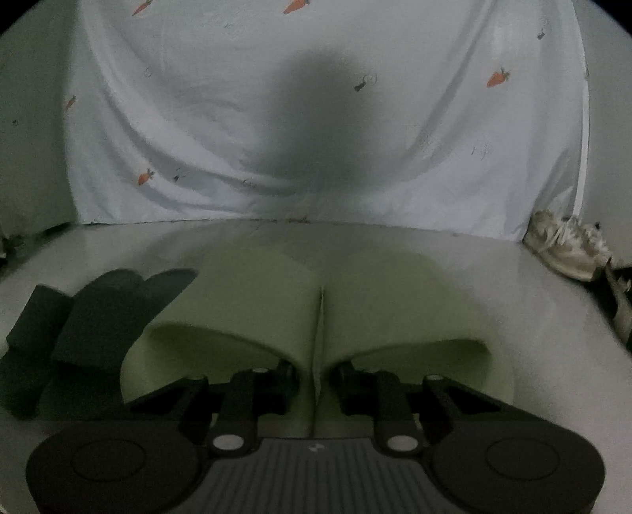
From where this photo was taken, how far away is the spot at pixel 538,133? 0.453 m
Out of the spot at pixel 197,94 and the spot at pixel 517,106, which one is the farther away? The spot at pixel 197,94
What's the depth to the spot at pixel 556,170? 0.470 m
